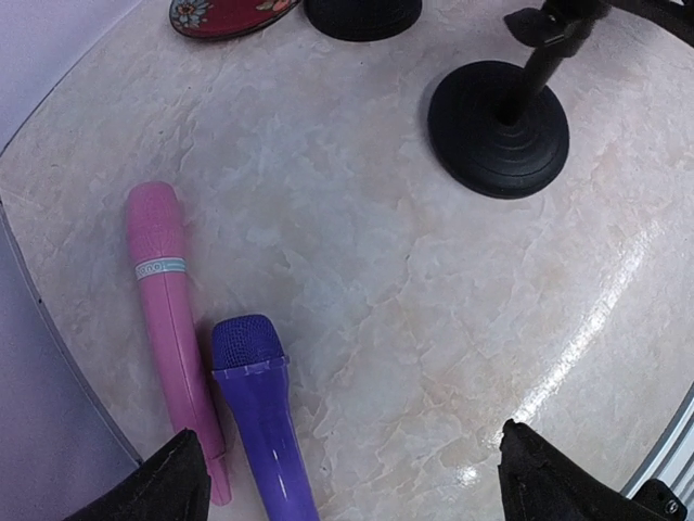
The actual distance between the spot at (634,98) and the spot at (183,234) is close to 16 in.
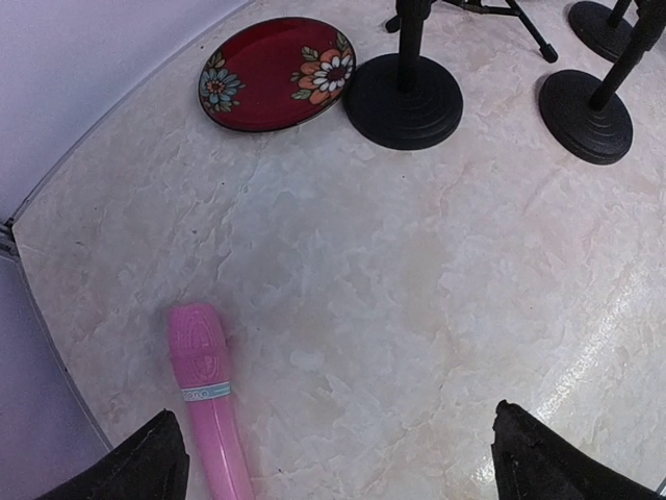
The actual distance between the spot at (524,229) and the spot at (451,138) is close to 4 in.
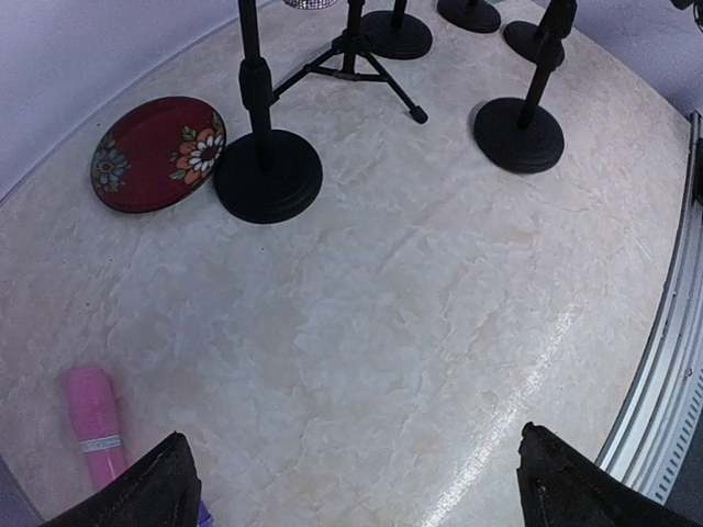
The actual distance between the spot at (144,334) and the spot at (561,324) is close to 16 in.
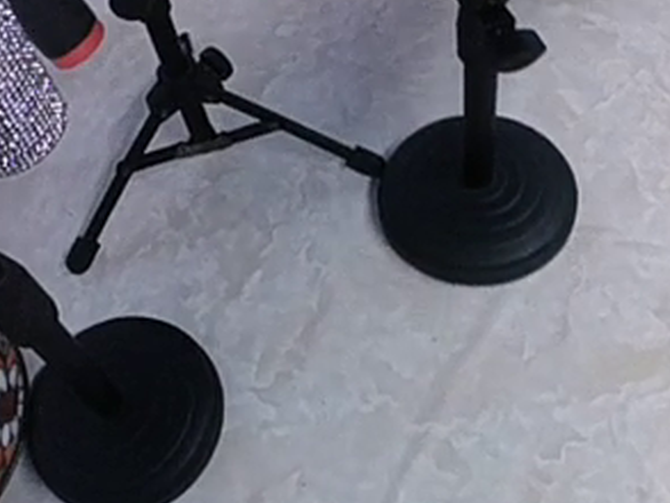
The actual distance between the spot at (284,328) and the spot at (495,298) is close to 4 in.
